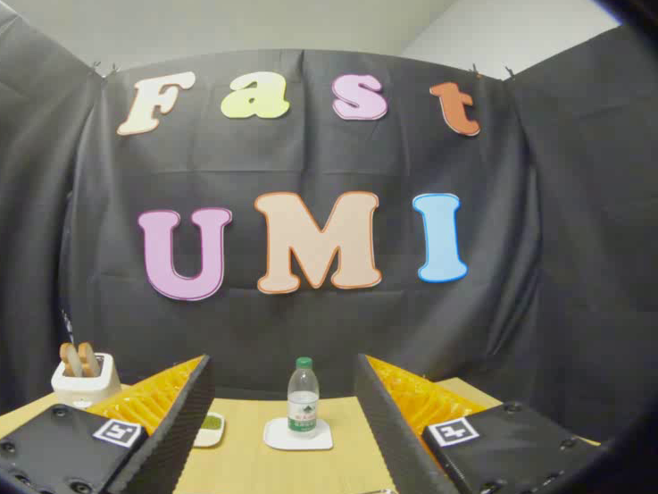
Q: At what distance from the camera does the spot at pixel column 331, row 310 appear (inches)? No need to be exact. Just the number.
A: 30
Q: At what distance from the camera does the spot at pixel column 287, row 415 appear (inches)? No need to be exact. Just the number.
A: 22
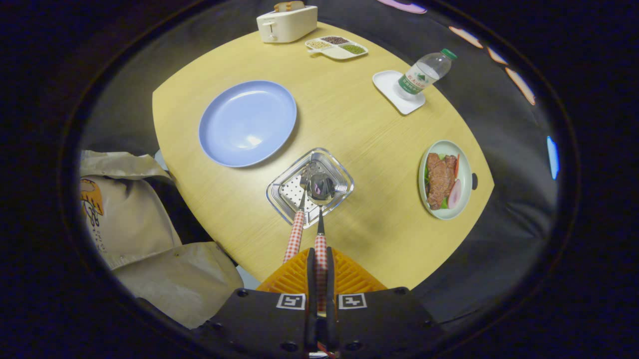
Q: At what distance from the camera does the spot at pixel column 227, row 178 appear (inches)? No need to be exact. Just the number.
A: 11
Q: At what distance from the camera does the spot at pixel column 424, row 167 appear (inches)? No need to be exact. Just the number.
A: 11
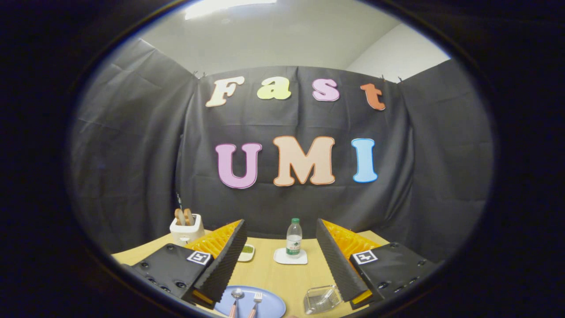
Q: At what distance from the camera does the spot at pixel column 331, row 193 appear (inches)? No need to be exact. Just the number.
A: 29
Q: At what distance from the camera does the spot at pixel column 399, row 150 appear (inches)? No need to be exact. Just the number.
A: 27
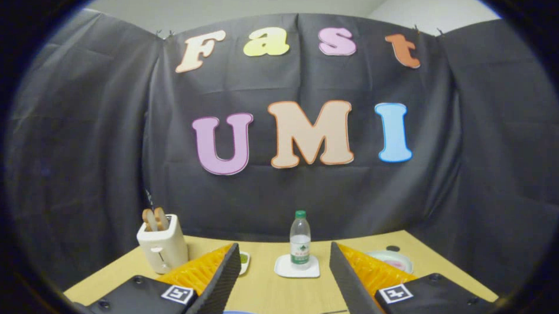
Q: At what distance from the camera does the spot at pixel column 154, row 88 appear (inches)? No need to be exact. Just the number.
A: 31
Q: At what distance from the camera does the spot at pixel column 321, row 87 appear (inches)? No need to be exact. Just the number.
A: 29
